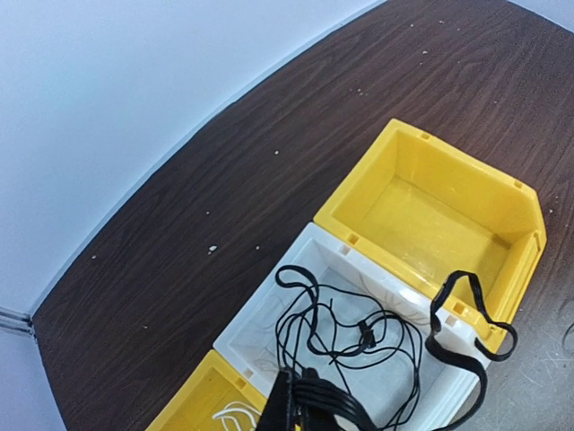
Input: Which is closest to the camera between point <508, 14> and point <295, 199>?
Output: point <295, 199>
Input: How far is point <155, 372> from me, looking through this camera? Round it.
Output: 0.29 meters
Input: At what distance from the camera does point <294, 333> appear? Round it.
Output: 0.27 meters
